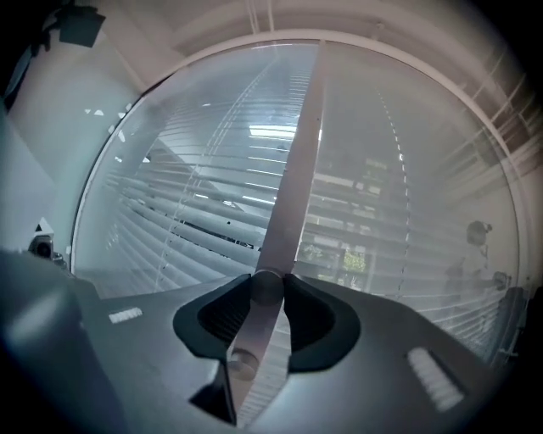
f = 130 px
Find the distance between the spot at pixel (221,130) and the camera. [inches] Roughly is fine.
9 in.

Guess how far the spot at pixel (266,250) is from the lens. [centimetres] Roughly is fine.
11 cm.

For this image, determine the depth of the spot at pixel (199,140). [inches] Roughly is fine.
9 in.

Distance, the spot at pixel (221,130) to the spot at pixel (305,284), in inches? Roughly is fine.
11 in.

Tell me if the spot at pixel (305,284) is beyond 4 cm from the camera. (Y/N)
Y.

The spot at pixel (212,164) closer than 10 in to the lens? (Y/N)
Y.

